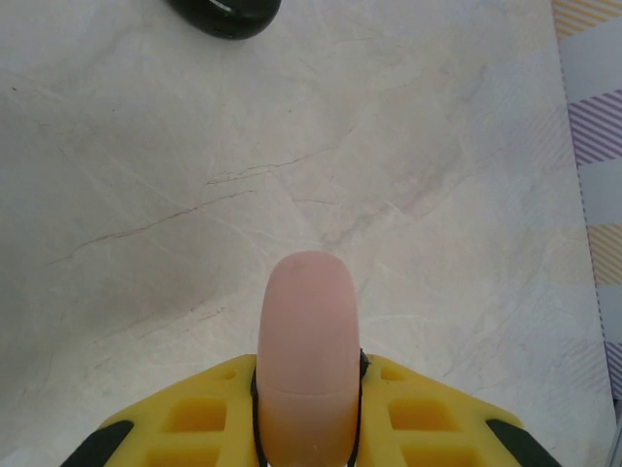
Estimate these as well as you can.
From the pink case @ (308, 341) to the surface at (343, 113) it is 0.14 metres.
The depth of the pink case @ (308, 341) is 0.07 metres.
The camera is separated from the surface at (347, 178) by 0.19 metres.
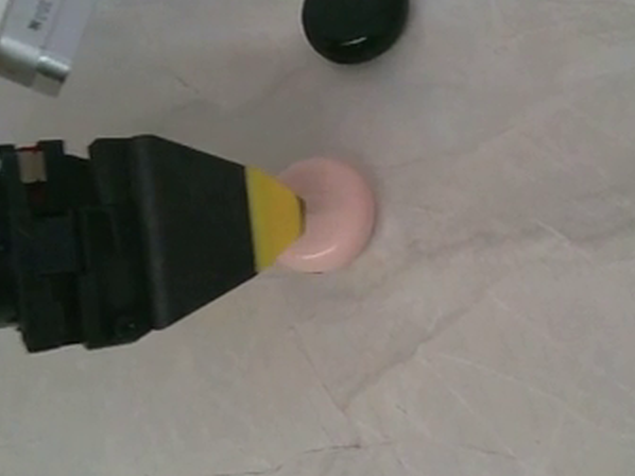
From the surface at (488, 297) to the case @ (329, 212) it is 0.08 metres.
The depth of the case @ (329, 212) is 0.31 metres.
The camera is separated from the surface at (169, 331) by 0.35 metres.
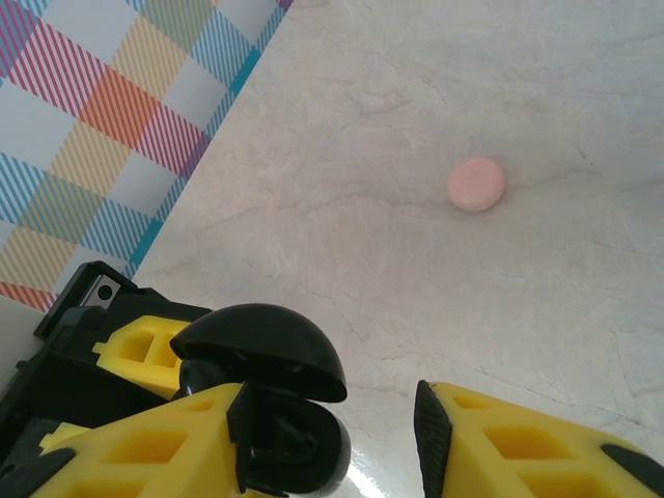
From the surface at (462, 35) to the pink charging case @ (478, 185) it is 0.20 metres.
The depth of the pink charging case @ (478, 185) is 0.35 metres.
The camera is separated from the surface at (141, 406) by 0.14 metres.
